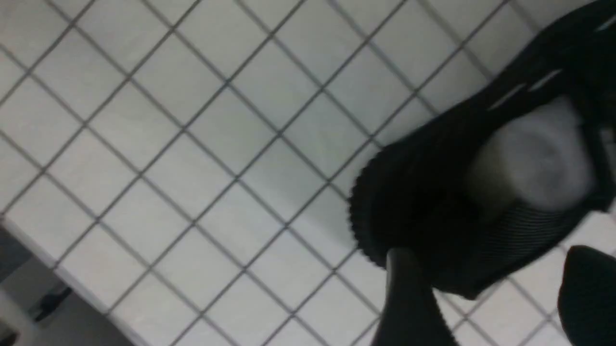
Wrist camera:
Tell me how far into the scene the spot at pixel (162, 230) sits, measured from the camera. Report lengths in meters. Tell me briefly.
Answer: From where the picture was taken, the spot at pixel (162, 230) is about 0.30 m away.
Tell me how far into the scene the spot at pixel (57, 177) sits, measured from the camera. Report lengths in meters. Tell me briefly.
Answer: From where the picture was taken, the spot at pixel (57, 177) is about 0.30 m away.
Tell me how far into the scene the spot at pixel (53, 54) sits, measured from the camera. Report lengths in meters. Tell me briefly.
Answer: From where the picture was taken, the spot at pixel (53, 54) is about 0.29 m away.
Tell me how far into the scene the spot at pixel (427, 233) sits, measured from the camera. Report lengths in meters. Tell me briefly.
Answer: From where the picture was taken, the spot at pixel (427, 233) is about 0.25 m away.
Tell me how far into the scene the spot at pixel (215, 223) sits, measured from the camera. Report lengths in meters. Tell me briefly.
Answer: From where the picture was taken, the spot at pixel (215, 223) is about 0.30 m away.
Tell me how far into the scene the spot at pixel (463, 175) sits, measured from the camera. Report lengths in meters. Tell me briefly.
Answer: From where the picture was taken, the spot at pixel (463, 175) is about 0.25 m away.
